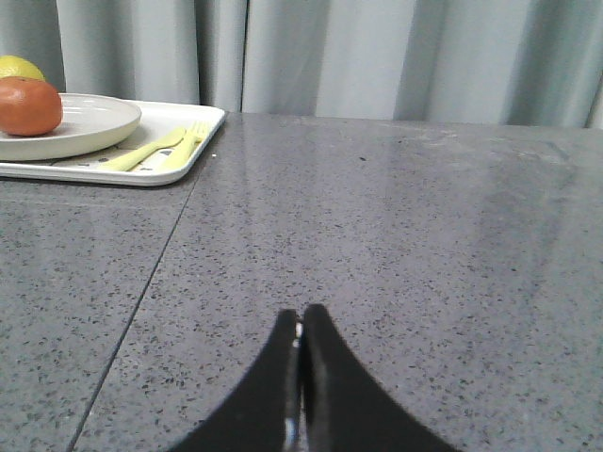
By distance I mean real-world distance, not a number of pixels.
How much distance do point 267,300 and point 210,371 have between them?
6.1 centimetres

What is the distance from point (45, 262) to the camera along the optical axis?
0.951ft

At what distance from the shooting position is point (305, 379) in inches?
3.57

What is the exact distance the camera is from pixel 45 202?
0.37 meters

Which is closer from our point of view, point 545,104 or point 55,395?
point 55,395

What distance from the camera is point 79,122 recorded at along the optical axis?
557 mm

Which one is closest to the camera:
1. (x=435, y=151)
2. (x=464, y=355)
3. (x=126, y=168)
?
(x=464, y=355)

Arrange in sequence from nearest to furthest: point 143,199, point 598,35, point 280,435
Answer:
point 280,435 → point 143,199 → point 598,35

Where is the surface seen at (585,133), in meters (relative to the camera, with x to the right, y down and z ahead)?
(0.422, -0.120, 0.688)

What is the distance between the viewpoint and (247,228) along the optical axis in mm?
349

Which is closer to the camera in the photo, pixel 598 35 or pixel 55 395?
pixel 55 395

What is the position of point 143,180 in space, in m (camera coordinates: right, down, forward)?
(-0.131, -0.029, 0.395)

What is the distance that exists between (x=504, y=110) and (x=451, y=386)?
0.59m

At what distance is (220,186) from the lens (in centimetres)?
42.0

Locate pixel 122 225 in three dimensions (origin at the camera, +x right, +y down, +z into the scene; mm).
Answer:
(-129, 8, 340)

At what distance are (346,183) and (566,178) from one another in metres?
0.24

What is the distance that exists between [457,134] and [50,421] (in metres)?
0.58

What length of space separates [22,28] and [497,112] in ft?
2.28

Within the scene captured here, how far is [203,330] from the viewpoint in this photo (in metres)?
0.24

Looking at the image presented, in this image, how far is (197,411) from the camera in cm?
19.7

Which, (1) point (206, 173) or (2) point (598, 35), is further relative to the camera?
(2) point (598, 35)

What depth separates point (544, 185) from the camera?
0.47 m

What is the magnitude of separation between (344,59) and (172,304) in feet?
1.69
